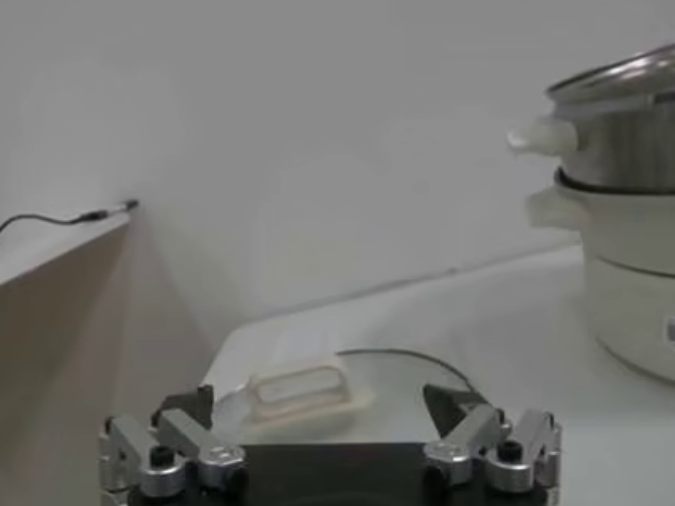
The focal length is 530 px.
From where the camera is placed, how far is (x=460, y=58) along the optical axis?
663 millimetres

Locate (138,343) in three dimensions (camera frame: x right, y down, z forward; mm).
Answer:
(-313, 142, 794)

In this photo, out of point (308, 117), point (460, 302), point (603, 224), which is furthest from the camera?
point (308, 117)

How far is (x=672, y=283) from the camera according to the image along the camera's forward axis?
0.354 meters

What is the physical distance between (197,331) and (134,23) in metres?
0.438

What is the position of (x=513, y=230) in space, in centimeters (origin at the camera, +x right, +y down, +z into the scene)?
(23.1, -2.9, 71.9)

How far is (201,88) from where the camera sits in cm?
69.1

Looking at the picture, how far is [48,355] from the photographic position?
31.81 inches

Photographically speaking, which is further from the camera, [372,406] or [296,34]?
[296,34]

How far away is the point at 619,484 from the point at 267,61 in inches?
23.02

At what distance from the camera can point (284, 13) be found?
2.172 feet

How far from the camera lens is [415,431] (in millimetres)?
417

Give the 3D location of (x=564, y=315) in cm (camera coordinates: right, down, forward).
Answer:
(22.5, 6.2, 54.1)

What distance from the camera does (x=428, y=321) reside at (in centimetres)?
61.1

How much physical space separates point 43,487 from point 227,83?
76.9 centimetres

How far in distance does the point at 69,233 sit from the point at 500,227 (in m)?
0.551

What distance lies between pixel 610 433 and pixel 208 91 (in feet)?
1.933

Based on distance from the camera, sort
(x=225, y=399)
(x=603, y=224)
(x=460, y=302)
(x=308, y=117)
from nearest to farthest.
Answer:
(x=603, y=224), (x=225, y=399), (x=460, y=302), (x=308, y=117)

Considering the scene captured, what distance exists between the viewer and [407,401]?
1.517ft

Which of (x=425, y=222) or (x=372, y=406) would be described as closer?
(x=372, y=406)

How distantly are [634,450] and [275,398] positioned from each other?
0.276 m

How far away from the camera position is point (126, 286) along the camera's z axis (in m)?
0.771

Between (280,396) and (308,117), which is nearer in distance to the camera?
(280,396)
